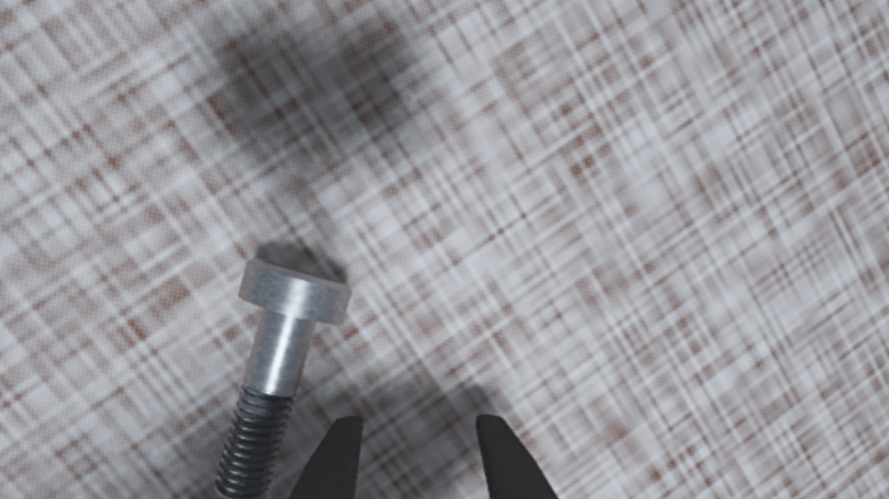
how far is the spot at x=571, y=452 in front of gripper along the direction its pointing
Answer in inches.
0.6 in
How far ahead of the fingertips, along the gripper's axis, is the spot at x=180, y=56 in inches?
1.7 in
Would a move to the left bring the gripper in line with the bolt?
yes
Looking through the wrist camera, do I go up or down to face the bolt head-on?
up
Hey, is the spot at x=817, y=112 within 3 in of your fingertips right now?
no
